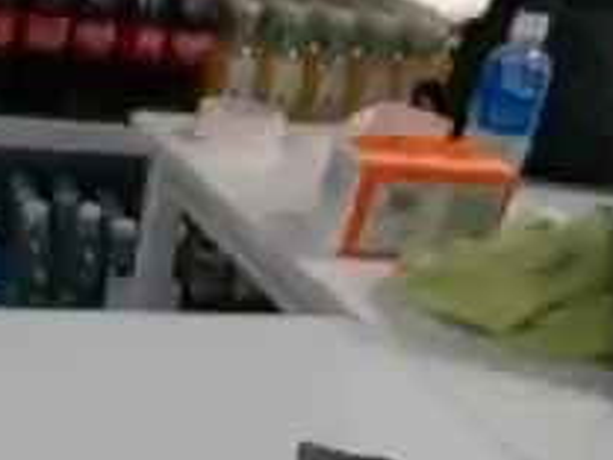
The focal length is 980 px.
lens-to-point (266, 66) distance = 144.0 cm
point (281, 54) farther than point (190, 143) by = 33.5 cm
point (1, 340) camera distance = 55.5 cm
point (419, 314) camera distance = 76.2 cm
